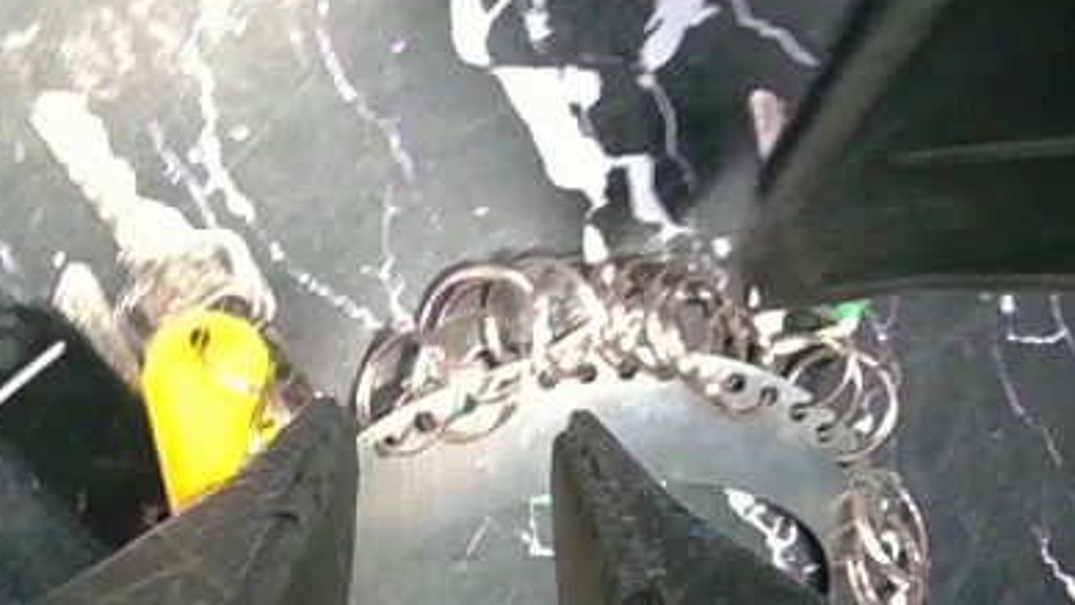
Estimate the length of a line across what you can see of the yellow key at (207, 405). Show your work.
Real size ≈ 1.9 cm
Endpoints: (151, 419), (261, 392)
Size in pixels = √((261 − 151)² + (419 − 392)²) = 113 px
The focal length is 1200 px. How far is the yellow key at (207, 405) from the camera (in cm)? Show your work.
Depth = focal length × real size / size in pixels = 1200 × 1.9 / 113 = 20.2 cm
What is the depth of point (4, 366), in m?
0.198
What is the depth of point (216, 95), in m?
0.207
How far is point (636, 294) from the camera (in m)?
0.232
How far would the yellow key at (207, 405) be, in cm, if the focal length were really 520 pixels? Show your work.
Depth = focal length × real size / size in pixels = 520 × 1.9 / 113 = 8.7 cm
